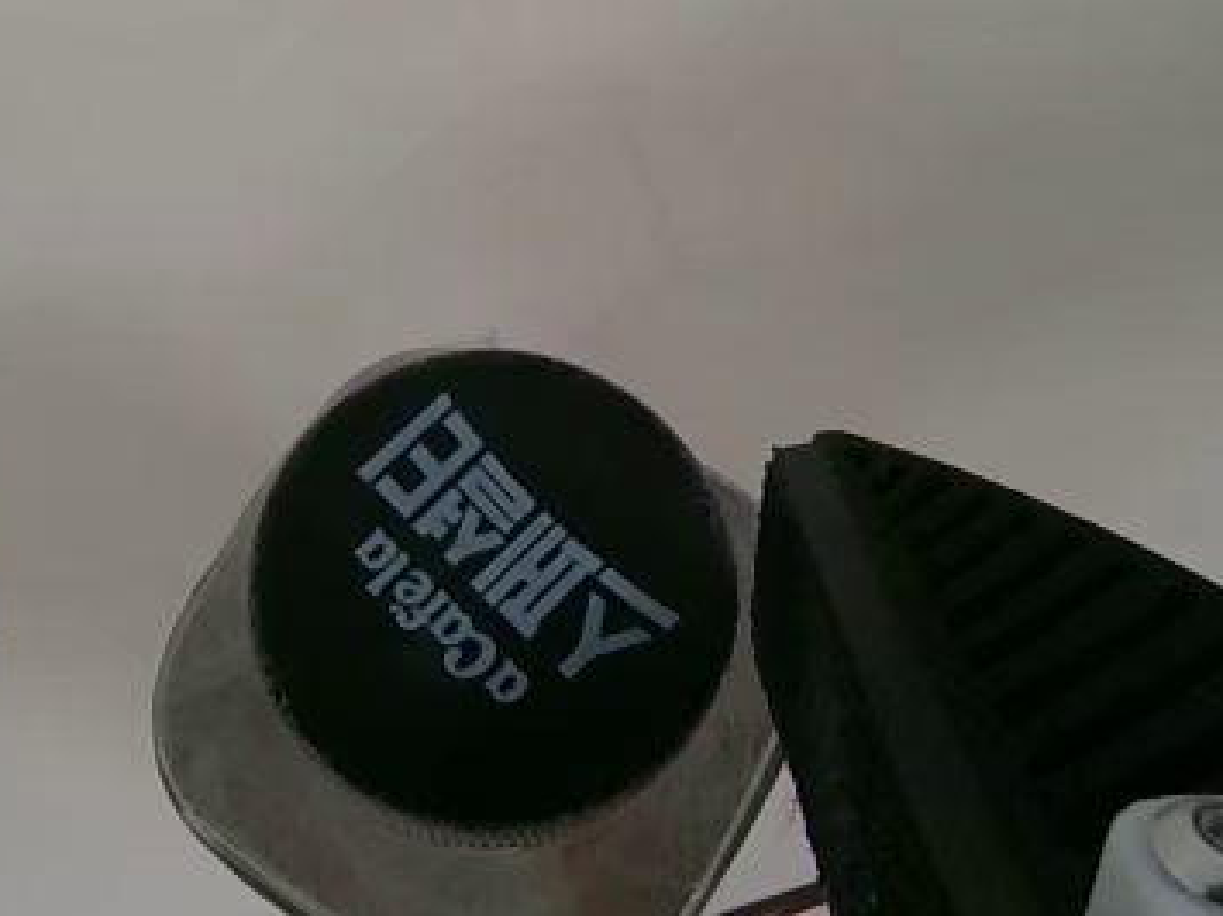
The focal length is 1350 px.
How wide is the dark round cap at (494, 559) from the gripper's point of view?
3.9 cm.
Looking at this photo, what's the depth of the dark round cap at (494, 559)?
10.8 cm.
